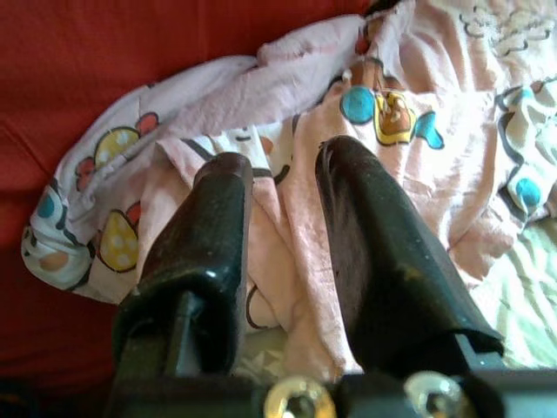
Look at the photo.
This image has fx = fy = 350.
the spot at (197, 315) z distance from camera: 7.2 cm
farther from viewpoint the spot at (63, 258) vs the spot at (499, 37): the spot at (499, 37)
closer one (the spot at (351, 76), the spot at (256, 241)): the spot at (256, 241)
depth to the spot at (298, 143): 37.1 cm
